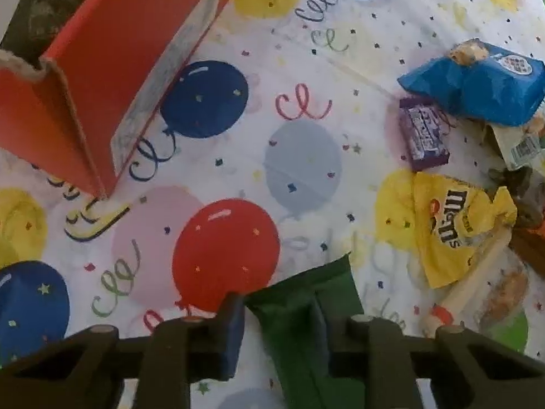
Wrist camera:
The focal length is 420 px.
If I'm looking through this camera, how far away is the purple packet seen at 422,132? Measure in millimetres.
About 210 millimetres.
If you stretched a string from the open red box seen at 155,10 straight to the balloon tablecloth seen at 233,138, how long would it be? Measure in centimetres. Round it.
Just about 9 centimetres.
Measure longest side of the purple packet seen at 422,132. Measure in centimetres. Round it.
Looks like 4 centimetres.
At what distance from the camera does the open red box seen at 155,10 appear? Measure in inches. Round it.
About 4 inches.
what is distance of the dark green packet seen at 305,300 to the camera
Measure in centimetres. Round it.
The dark green packet seen at 305,300 sits about 17 centimetres away.
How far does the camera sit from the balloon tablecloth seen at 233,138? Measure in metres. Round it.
About 0.19 metres from the camera.
